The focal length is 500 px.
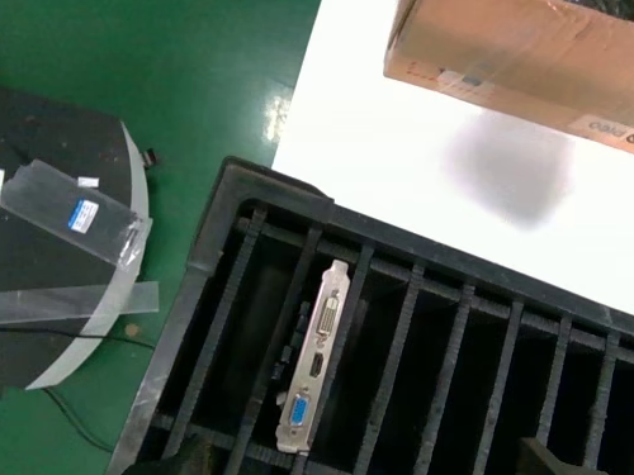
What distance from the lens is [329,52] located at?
52.1cm

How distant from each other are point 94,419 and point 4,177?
509mm

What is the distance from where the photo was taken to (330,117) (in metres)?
0.505

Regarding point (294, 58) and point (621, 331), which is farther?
point (294, 58)

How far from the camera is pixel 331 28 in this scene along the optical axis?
1.731ft

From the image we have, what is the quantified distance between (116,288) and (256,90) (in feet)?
1.924

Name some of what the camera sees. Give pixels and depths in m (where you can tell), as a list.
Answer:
- round black stand (41, 236): 0.854 m
- box (535, 53): 0.432 m
- bracket (313, 359)

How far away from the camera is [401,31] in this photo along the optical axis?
454 millimetres

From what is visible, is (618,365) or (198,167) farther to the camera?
(198,167)

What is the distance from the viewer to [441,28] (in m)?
0.432

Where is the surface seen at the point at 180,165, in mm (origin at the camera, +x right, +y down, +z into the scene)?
(-308, -163, 1138)

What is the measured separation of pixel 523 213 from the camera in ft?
1.687

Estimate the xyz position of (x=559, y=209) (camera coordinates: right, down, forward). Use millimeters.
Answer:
(260, -30, 522)

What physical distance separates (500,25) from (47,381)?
0.882 metres

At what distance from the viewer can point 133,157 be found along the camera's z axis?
940 mm

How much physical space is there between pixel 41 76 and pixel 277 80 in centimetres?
52.9

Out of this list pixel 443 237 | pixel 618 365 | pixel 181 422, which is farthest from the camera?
pixel 443 237

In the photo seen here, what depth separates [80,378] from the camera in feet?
3.392
